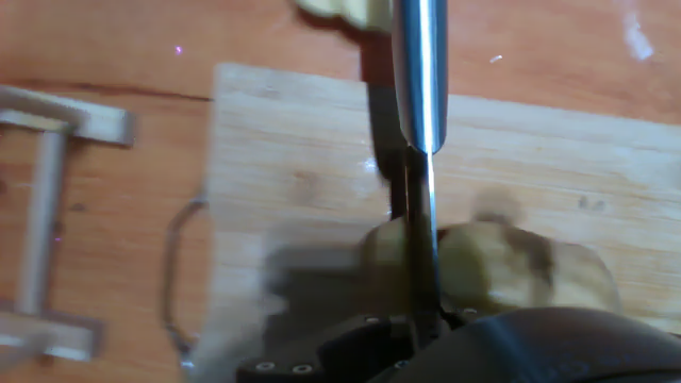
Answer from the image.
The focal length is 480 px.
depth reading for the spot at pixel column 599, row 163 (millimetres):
273
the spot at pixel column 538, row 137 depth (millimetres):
273
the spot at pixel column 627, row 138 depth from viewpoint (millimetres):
274
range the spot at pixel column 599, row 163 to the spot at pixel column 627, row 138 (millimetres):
21
